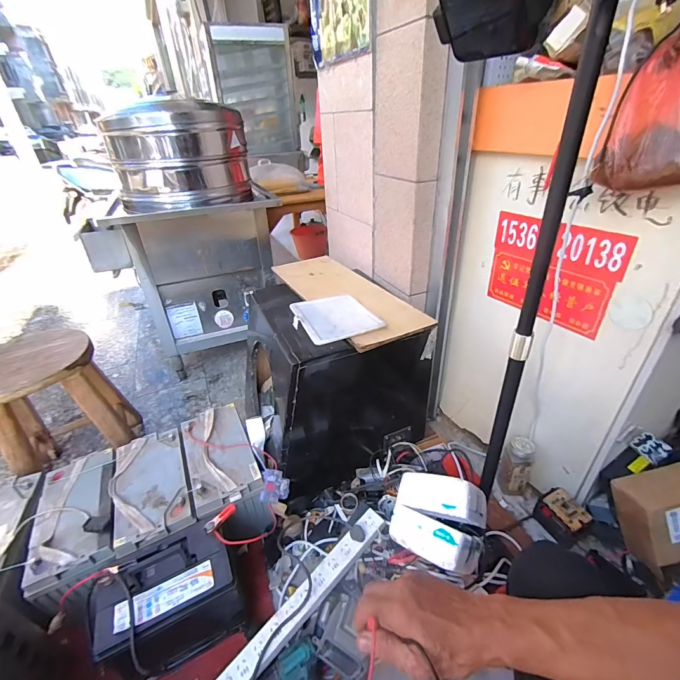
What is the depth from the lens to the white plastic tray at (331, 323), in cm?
92.4
